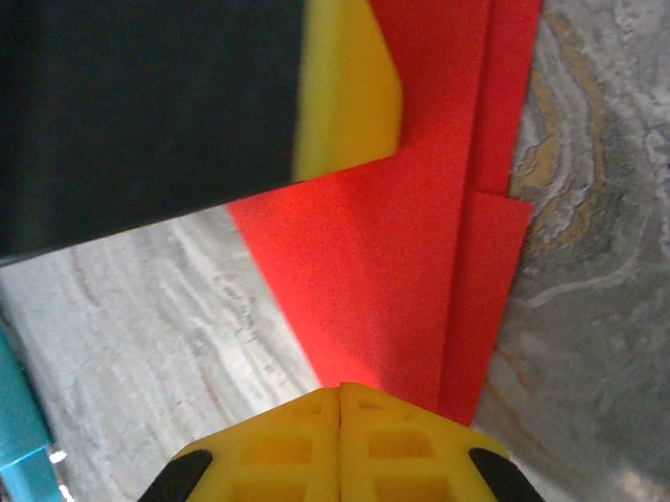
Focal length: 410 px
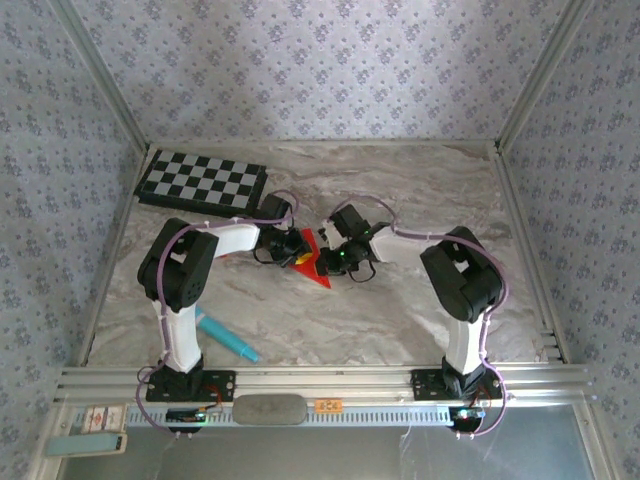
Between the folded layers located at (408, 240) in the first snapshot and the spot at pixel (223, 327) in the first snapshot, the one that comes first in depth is the folded layers located at (408, 240) in the first snapshot.
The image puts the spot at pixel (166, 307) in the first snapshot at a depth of sixteen centimetres.
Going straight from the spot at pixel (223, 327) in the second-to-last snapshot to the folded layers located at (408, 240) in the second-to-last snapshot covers eight centimetres.
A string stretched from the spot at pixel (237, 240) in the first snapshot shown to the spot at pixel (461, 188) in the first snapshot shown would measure seven centimetres.
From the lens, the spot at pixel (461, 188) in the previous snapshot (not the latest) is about nine centimetres away.
